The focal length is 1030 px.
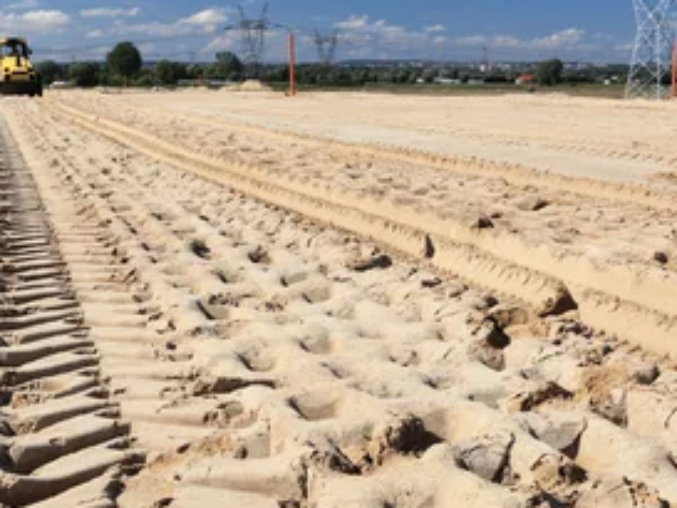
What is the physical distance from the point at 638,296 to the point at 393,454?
78.2 inches

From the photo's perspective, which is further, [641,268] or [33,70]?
[33,70]

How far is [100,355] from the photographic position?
403 cm

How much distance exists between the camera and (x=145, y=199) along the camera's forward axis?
8.73m

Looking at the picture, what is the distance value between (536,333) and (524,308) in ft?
1.05

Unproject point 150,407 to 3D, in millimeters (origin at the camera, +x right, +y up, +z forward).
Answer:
(-611, -500, 3381)

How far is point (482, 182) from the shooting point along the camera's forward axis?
8471mm

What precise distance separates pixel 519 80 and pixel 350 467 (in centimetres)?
5373

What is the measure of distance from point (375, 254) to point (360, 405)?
8.27ft

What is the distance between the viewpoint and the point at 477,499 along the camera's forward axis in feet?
8.22

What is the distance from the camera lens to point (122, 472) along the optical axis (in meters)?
2.89

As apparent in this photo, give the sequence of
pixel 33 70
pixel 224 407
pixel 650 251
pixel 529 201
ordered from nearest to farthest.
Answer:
pixel 224 407 < pixel 650 251 < pixel 529 201 < pixel 33 70

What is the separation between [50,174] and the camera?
450 inches

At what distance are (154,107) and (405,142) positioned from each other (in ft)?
51.8

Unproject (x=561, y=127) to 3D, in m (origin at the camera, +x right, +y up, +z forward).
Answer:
(3.32, 1.88, 15.23)

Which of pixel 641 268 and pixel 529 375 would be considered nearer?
pixel 529 375

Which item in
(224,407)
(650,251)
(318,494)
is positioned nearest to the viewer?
(318,494)

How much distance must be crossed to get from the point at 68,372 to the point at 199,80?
66252mm

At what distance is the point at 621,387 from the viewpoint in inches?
131

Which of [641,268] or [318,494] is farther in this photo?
[641,268]

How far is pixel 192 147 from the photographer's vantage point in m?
13.1

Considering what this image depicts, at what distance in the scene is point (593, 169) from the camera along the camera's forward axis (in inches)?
360

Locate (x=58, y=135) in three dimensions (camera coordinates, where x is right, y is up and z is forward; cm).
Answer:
(-484, 206, 1818)
